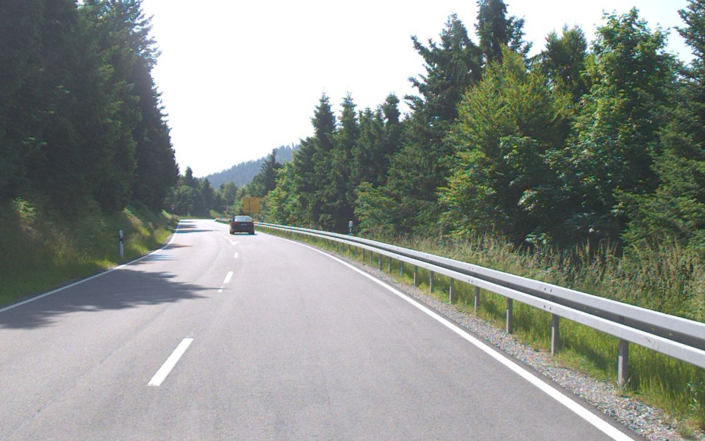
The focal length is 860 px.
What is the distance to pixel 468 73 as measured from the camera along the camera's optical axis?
3893 cm

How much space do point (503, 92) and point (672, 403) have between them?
27.5 meters

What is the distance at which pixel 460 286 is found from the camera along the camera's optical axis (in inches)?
614

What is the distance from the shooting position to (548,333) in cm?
1047

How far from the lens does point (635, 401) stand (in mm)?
7388

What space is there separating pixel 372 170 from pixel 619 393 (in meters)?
64.4

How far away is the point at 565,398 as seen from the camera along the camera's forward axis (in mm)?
7664

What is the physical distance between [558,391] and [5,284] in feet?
48.6

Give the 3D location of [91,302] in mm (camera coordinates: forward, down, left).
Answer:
(15729, 1434, 4807)

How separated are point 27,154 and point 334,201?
48.0 meters

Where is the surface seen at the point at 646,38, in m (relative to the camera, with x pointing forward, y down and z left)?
(29.99, -6.04, -10.22)

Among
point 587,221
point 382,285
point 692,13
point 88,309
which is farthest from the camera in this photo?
point 587,221

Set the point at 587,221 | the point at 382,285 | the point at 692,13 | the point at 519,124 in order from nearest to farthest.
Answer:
the point at 382,285
the point at 692,13
the point at 587,221
the point at 519,124

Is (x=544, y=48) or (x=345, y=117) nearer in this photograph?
(x=544, y=48)

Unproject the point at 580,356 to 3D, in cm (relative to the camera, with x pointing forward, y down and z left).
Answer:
(916, 137, -242)

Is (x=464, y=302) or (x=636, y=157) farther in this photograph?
(x=636, y=157)

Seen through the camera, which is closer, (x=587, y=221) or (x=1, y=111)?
(x=1, y=111)

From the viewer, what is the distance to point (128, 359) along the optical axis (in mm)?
9063

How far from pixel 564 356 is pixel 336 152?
6946 cm

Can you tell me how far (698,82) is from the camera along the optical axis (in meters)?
21.1

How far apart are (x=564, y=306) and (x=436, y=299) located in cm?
702

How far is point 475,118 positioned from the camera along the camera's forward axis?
112ft

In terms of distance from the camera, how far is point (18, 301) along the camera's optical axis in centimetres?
1664
